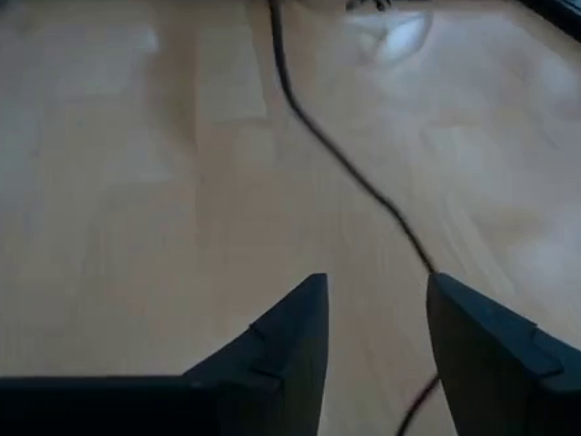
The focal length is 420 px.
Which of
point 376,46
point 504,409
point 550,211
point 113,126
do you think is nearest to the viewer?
point 504,409

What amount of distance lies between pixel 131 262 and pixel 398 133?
0.533 ft

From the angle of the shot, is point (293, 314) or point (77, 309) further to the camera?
point (77, 309)

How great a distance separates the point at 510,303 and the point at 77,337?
0.542ft

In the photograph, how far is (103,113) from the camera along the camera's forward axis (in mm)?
260

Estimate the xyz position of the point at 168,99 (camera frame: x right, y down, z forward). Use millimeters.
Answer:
(-75, -74, 273)

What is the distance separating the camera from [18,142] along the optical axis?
0.785 ft

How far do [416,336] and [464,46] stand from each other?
0.289m

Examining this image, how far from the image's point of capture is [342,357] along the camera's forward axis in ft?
0.493

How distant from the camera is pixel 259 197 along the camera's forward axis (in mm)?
210

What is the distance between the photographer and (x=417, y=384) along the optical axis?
0.142 meters

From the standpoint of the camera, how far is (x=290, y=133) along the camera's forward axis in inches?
9.78

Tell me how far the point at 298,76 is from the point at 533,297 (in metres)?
0.210

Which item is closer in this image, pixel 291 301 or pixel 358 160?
pixel 291 301

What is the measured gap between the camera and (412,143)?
243 millimetres

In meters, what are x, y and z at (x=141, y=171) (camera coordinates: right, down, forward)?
(-0.075, -0.024, 0.223)

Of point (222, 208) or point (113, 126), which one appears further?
point (113, 126)

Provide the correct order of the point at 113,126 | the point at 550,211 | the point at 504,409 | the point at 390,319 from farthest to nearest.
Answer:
the point at 113,126 > the point at 550,211 > the point at 390,319 > the point at 504,409

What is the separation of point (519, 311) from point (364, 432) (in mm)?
81

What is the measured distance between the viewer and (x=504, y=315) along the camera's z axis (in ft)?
0.247

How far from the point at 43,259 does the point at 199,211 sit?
2.53 inches

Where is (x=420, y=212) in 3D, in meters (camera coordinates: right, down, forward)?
(0.064, -0.003, 0.202)

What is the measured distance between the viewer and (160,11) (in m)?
0.377
